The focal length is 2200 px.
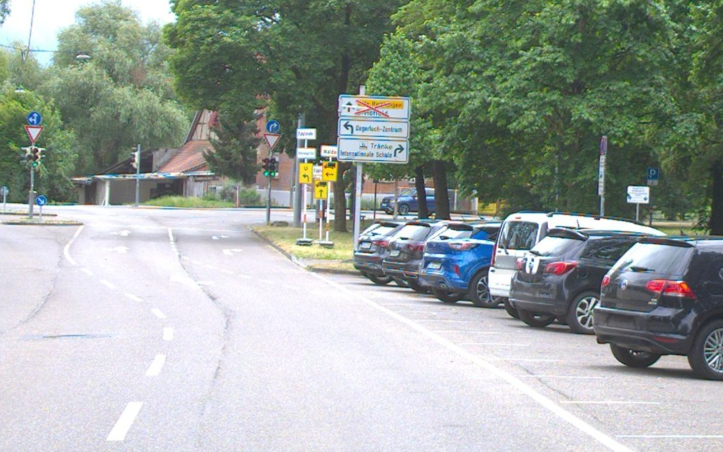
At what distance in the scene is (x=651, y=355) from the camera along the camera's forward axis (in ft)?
76.4

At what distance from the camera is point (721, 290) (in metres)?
21.9

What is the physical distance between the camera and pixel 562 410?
17.7 m

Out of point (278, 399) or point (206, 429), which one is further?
point (278, 399)

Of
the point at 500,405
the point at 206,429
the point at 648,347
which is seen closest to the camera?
the point at 206,429

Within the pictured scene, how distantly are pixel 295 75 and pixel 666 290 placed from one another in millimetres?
57161

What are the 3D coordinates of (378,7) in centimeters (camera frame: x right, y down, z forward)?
(60, -780, 7900)

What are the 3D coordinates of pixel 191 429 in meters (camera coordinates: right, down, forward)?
(-1.25, 1.49, 16.22)

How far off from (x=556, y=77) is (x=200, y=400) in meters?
33.4

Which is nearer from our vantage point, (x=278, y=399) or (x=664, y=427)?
(x=664, y=427)

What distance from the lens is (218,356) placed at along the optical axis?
24.2 meters

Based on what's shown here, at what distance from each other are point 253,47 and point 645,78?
29.3 m

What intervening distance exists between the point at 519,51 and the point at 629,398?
33868 millimetres

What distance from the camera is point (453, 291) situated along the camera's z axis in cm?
3888

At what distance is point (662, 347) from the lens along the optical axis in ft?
72.1

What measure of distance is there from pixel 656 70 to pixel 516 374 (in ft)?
99.1

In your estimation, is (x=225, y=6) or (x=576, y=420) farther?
(x=225, y=6)

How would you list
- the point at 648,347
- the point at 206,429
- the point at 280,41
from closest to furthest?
1. the point at 206,429
2. the point at 648,347
3. the point at 280,41

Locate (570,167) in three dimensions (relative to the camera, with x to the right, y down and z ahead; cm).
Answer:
(487, -135, 5103)

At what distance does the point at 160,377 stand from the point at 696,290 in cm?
540

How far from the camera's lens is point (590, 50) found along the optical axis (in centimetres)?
5056

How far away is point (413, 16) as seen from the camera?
234 ft

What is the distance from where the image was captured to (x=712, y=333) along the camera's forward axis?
2174 cm
